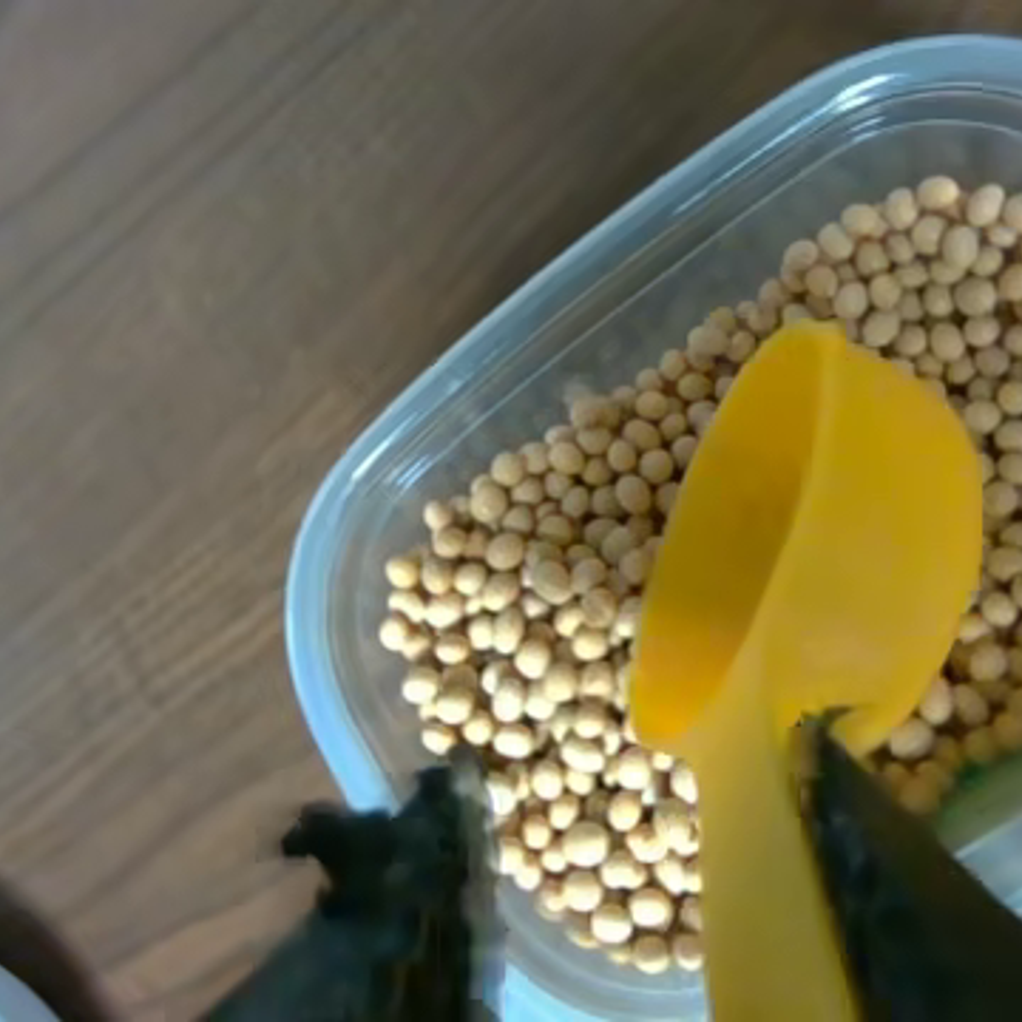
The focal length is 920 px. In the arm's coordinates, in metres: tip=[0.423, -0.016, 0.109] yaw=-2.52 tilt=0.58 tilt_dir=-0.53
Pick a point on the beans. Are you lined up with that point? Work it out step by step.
Beans: at (535, 594)
Where the gripper would land: (702, 752)
Offset right in the image ≈ -0.031 m
Offset up in the image ≈ 0.026 m
Image right, in the arm's axes = (cos(yaw), sin(yaw)) = (cos(-2.52), sin(-2.52)) = (-0.813, -0.582)
Image up, in the arm's axes = (-sin(yaw), cos(yaw)) = (0.582, -0.813)
Move = offset right × image right + offset up × image up = -0.031 × (-0.813, -0.582) + 0.026 × (0.582, -0.813) = (0.040, -0.003) m
Goal = tip + move = (0.423, -0.016) + (0.040, -0.003) = (0.463, -0.019) m
Length of the move = √(0.040² + (-0.003)²) = 0.040 m
Lined up (within 0.02 m)? 0.040 ≥ 0.02, so no
